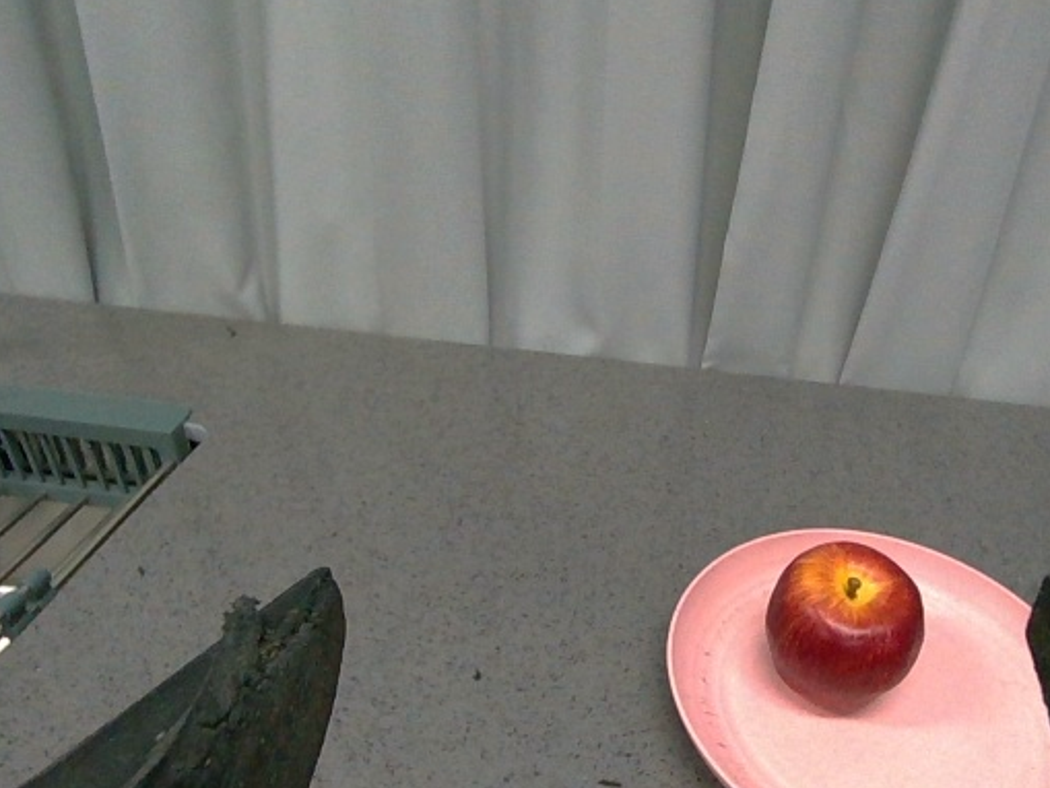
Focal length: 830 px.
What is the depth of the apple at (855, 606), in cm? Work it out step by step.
Physical size: about 8.3 cm
Edges: (799, 691), (888, 557)
Size in pixels = sqrt((888 - 799)^2 + (691 - 557)^2) = 161 px
Distance = focal length * physical size / size in pixels = 830 * 8.3 / 161 = 42.8 cm
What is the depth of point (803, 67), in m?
0.60
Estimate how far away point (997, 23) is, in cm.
57.2
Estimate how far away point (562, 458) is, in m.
0.63
